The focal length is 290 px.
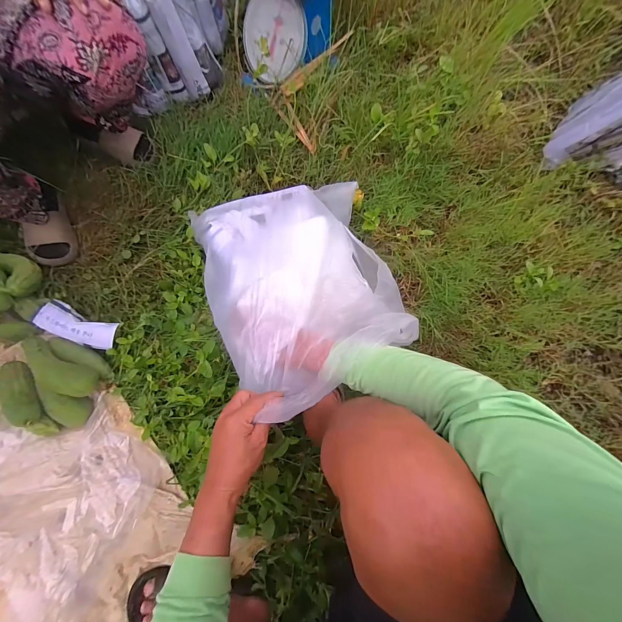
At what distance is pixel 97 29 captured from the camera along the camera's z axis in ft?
1.550

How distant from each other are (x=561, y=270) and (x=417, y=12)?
87.7 centimetres

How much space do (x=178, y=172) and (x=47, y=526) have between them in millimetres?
808

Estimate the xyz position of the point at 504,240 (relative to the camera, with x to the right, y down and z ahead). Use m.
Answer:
(0.486, -0.178, 0.734)

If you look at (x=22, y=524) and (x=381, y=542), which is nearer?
(x=381, y=542)

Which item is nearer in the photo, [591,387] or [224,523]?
[224,523]

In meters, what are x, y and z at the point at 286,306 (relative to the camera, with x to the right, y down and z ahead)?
(-0.041, -0.008, 0.501)

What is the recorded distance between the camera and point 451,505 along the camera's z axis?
199 mm

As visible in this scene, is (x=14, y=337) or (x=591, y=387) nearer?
(x=14, y=337)

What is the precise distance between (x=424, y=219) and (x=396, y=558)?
2.359 ft

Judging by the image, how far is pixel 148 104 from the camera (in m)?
0.837

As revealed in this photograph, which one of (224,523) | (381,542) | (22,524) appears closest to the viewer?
(381,542)

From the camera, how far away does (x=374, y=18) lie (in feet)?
2.865

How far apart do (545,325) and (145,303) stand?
3.135ft

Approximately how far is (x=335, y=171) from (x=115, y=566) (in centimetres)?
100.8

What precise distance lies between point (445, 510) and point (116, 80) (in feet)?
2.648

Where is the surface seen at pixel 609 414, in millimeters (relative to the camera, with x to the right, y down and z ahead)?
(709, 245, 692)

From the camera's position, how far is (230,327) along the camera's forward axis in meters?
0.517

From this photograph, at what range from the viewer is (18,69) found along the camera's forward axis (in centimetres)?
54.2

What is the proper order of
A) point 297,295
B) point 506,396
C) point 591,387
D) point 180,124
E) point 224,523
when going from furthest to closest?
point 180,124 > point 591,387 > point 297,295 > point 224,523 > point 506,396

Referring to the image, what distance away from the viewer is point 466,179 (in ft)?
2.397

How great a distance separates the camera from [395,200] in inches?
27.08

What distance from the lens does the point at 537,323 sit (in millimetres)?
705
